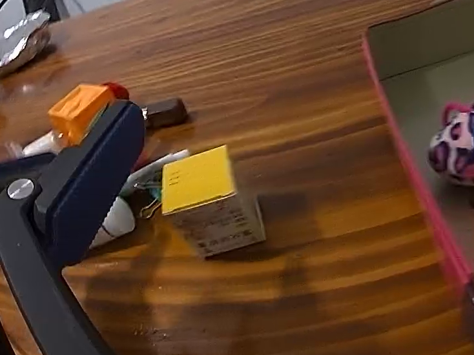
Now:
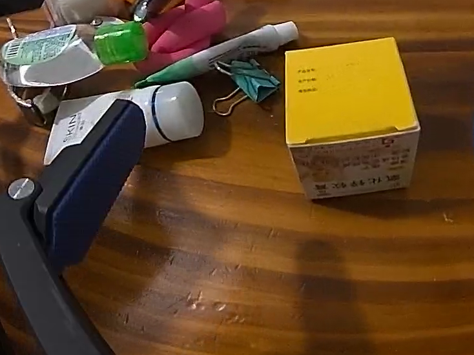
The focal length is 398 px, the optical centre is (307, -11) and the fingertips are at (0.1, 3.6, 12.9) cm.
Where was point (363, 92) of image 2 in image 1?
[204, 177]
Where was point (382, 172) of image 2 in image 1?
[234, 228]
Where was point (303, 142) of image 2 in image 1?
[171, 211]
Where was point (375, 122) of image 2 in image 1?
[210, 194]
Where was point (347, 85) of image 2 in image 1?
[196, 175]
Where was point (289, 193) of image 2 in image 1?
[191, 257]
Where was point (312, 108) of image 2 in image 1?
[177, 192]
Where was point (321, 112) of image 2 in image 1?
[181, 193]
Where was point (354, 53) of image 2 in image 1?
[203, 156]
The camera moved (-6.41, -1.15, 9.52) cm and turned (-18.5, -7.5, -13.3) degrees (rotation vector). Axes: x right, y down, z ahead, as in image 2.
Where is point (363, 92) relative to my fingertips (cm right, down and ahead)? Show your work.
Same point in image 1: (204, 177)
Lens distortion: too large to triangulate
Depth by eye ≈ 13.5 cm
Right of the camera = (x - centre x) × depth / focal length = (363 - 307) × 13.5 / 398 = 1.9 cm
Down from the camera = (y - centre y) × depth / focal length = (92 - (-11)) × 13.5 / 398 = 3.5 cm
From the fingertips = (right, down, depth) - fingertips = (1.9, 3.5, 13.5) - (0.1, 3.6, 12.9) = (1.8, -0.1, 0.6) cm
Is that point where the fingertips would close? maybe
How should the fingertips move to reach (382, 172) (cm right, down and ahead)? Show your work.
Same point in image 1: (234, 228)
Lens distortion: too large to triangulate
Depth by eye ≈ 13.8 cm
Right of the camera ≈ 2.9 cm
Down from the camera ≈ 7.0 cm
From the fingertips = (right, down, depth) - fingertips = (2.9, 7.0, 13.8) - (0.1, 3.6, 12.9) = (2.8, 3.4, 0.9) cm
Is that point where the fingertips would close? no
